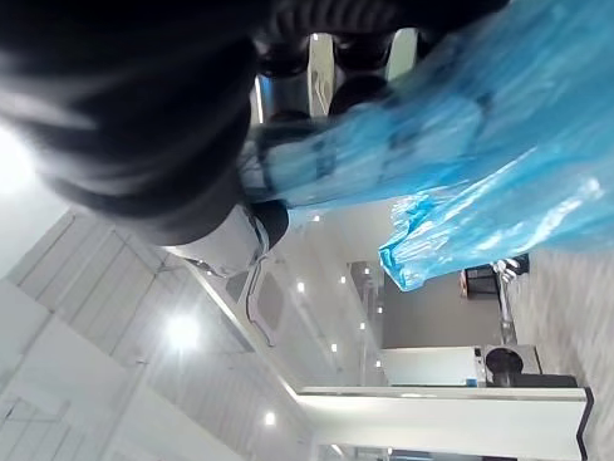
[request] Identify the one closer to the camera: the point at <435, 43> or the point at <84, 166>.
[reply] point at <84, 166>
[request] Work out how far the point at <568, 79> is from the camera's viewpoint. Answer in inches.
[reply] 3.4
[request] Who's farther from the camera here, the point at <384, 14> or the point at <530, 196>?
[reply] point at <530, 196>
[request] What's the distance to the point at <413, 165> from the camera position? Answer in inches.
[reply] 4.0
